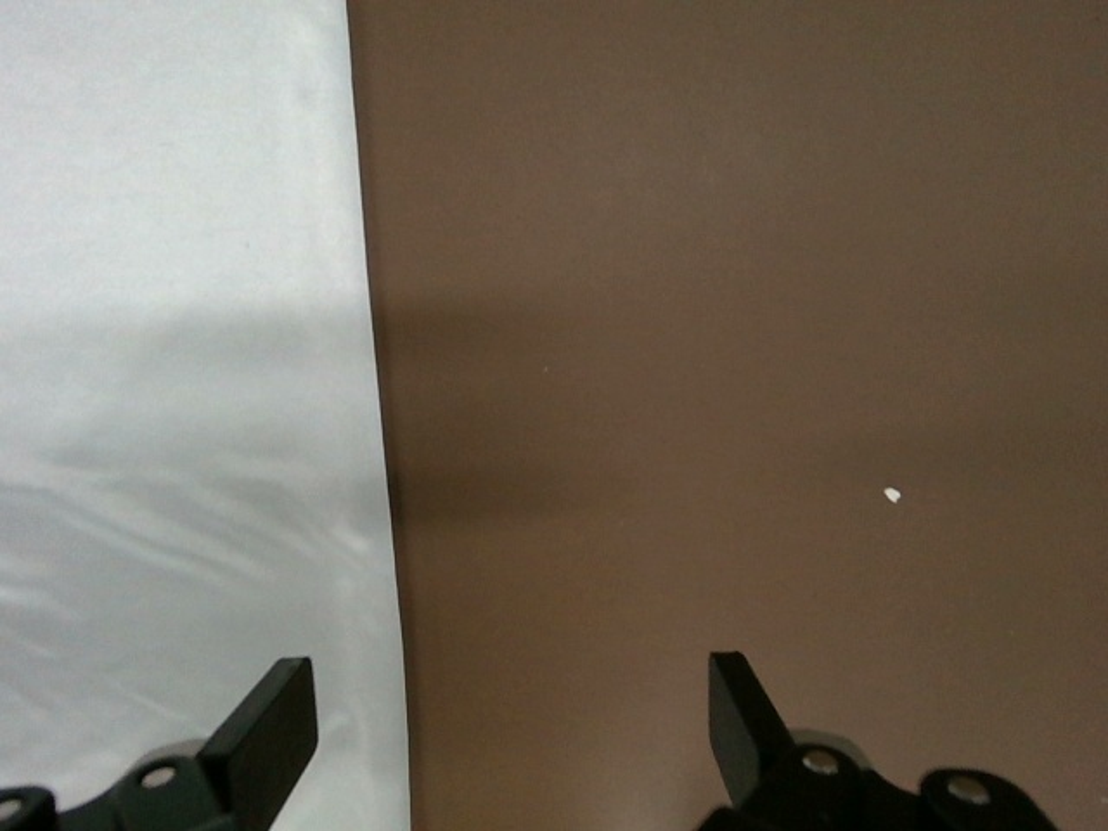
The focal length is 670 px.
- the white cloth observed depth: 39.0 cm
